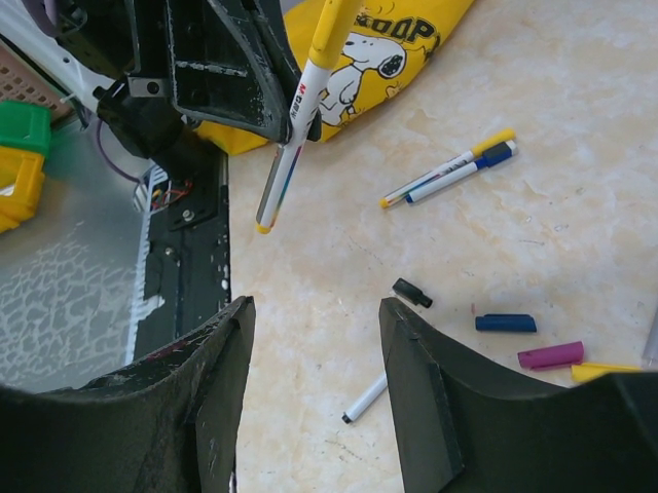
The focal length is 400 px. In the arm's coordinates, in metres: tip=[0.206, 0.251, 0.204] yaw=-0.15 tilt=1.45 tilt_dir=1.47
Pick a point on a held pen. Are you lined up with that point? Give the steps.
Held pen: pixel (294, 124)
Where the gripper would land, going straight down: (412, 405)
Error right in the picture ≈ -0.001 m
Error up in the picture ≈ 0.069 m
Picture right, in the arm's axes = (cos(yaw), sin(yaw)) = (cos(-0.15), sin(-0.15)) = (0.989, -0.149)
Picture up, in the arm's axes = (-sin(yaw), cos(yaw)) = (0.149, 0.989)
Move = error right × picture right + error up × picture up = -0.001 × (0.989, -0.149) + 0.069 × (0.149, 0.989) = (0.009, 0.068) m
Goal = tip + move = (0.206, 0.251) + (0.009, 0.068) = (0.215, 0.319) m
Length of the move = √(0.009² + 0.068²) = 0.069 m
Lined up (within 0.02 m)? 0.069 ≥ 0.02, so no
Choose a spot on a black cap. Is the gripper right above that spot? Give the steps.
Black cap: pixel (411, 293)
Where the gripper would land, going straight down: (412, 405)
Error right in the picture ≈ 0.011 m
Error up in the picture ≈ 0.086 m
Picture right, in the arm's axes = (cos(yaw), sin(yaw)) = (cos(-0.15), sin(-0.15)) = (0.989, -0.149)
Picture up, in the arm's axes = (-sin(yaw), cos(yaw)) = (0.149, 0.989)
Move = error right × picture right + error up × picture up = 0.011 × (0.989, -0.149) + 0.086 × (0.149, 0.989) = (0.024, 0.083) m
Goal = tip + move = (0.206, 0.251) + (0.024, 0.083) = (0.230, 0.334) m
Length of the move = √(0.024² + 0.083²) = 0.086 m
Lined up (within 0.02 m)? 0.086 ≥ 0.02, so no
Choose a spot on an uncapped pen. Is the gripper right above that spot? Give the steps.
Uncapped pen: pixel (367, 399)
Where the gripper would land, going straight down: (412, 405)
Error right in the picture ≈ -0.033 m
Error up in the picture ≈ 0.006 m
Picture right, in the arm's axes = (cos(yaw), sin(yaw)) = (cos(-0.15), sin(-0.15)) = (0.989, -0.149)
Picture up, in the arm's axes = (-sin(yaw), cos(yaw)) = (0.149, 0.989)
Move = error right × picture right + error up × picture up = -0.033 × (0.989, -0.149) + 0.006 × (0.149, 0.989) = (-0.032, 0.011) m
Goal = tip + move = (0.206, 0.251) + (-0.032, 0.011) = (0.174, 0.262) m
Length of the move = √((-0.032)² + 0.011²) = 0.034 m
Lined up (within 0.02 m)? 0.034 ≥ 0.02, so no
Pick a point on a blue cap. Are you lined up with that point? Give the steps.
Blue cap: pixel (505, 324)
Where the gripper would land, going straight down: (412, 405)
Error right in the picture ≈ 0.077 m
Error up in the picture ≈ 0.049 m
Picture right, in the arm's axes = (cos(yaw), sin(yaw)) = (cos(-0.15), sin(-0.15)) = (0.989, -0.149)
Picture up, in the arm's axes = (-sin(yaw), cos(yaw)) = (0.149, 0.989)
Move = error right × picture right + error up × picture up = 0.077 × (0.989, -0.149) + 0.049 × (0.149, 0.989) = (0.083, 0.037) m
Goal = tip + move = (0.206, 0.251) + (0.083, 0.037) = (0.289, 0.288) m
Length of the move = √(0.083² + 0.037²) = 0.091 m
Lined up (within 0.02 m)? 0.091 ≥ 0.02, so no
